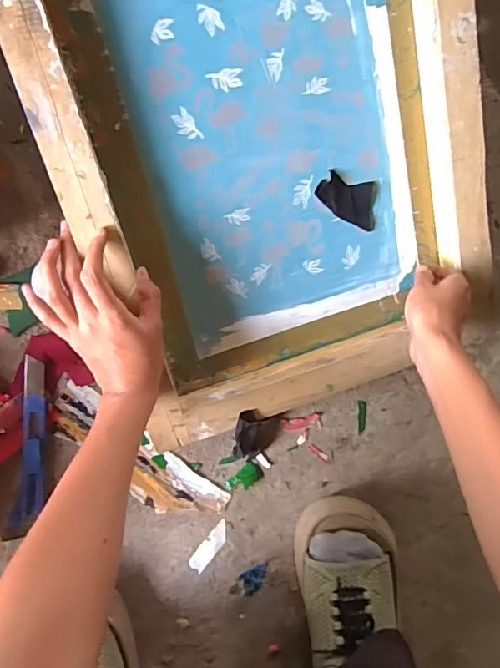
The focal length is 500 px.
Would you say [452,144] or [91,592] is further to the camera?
[452,144]

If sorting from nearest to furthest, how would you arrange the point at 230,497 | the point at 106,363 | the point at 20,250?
the point at 106,363 < the point at 20,250 < the point at 230,497

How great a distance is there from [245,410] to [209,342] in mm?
75

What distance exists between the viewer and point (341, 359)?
0.497 meters

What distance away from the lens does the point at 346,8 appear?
408 mm

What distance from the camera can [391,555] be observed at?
531 mm

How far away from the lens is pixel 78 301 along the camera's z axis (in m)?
0.393

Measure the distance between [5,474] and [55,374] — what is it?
11.1 cm

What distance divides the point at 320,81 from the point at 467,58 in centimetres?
12.5

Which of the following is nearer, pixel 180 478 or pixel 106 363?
pixel 106 363

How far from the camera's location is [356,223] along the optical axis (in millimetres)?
484

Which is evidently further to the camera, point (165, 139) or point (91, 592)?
point (165, 139)

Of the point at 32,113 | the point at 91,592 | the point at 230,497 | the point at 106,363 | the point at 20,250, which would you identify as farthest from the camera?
the point at 230,497

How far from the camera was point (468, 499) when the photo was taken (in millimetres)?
359

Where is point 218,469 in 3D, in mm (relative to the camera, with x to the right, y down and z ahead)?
(-34, 138, 528)

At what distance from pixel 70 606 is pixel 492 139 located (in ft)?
1.967

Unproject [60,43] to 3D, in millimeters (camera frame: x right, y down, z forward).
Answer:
(-149, -229, 368)

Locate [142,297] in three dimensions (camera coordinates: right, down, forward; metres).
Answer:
(-0.092, -0.033, 0.417)

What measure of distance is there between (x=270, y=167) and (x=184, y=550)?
15.53 inches

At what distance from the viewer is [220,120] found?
0.420m

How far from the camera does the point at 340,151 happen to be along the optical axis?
0.453 m

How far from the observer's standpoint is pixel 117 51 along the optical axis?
1.246ft

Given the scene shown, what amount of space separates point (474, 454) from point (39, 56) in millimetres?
419
